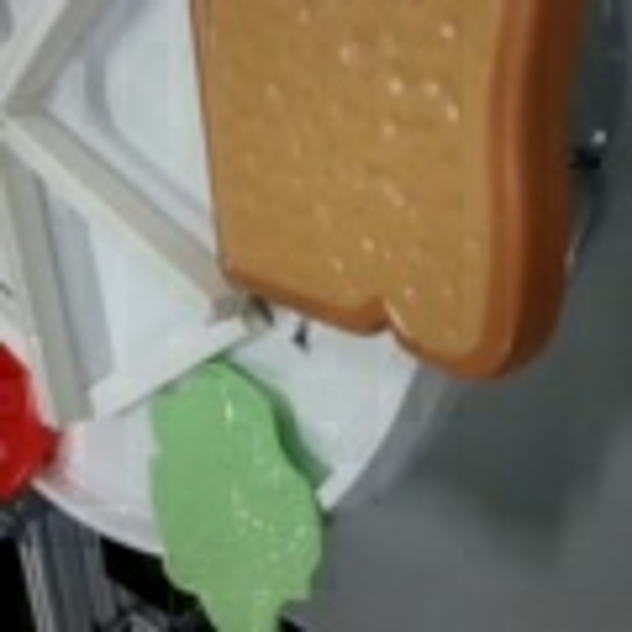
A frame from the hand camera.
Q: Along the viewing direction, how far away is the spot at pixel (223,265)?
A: About 177 millimetres.
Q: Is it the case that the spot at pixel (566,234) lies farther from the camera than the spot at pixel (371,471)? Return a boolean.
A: False
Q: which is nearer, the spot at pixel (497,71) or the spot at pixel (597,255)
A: The spot at pixel (497,71).
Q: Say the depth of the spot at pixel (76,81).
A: About 201 millimetres.
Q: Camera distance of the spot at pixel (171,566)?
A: About 232 millimetres.
